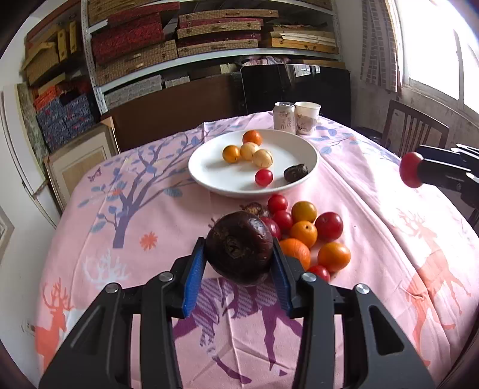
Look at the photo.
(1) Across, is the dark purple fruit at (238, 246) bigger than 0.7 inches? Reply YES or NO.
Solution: YES
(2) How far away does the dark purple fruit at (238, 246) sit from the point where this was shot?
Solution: 4 inches
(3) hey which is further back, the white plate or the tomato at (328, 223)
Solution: the white plate
